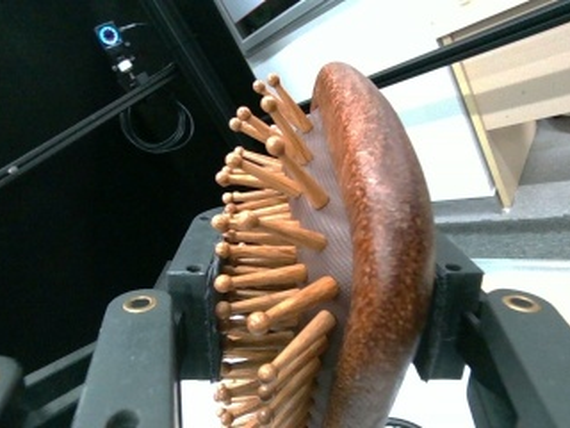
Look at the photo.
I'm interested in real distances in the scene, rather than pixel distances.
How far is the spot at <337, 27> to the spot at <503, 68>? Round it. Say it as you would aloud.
Fifty-three centimetres
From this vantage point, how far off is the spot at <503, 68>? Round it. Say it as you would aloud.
One hundred fifteen centimetres
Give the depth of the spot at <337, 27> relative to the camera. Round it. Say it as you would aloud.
One hundred thirty centimetres
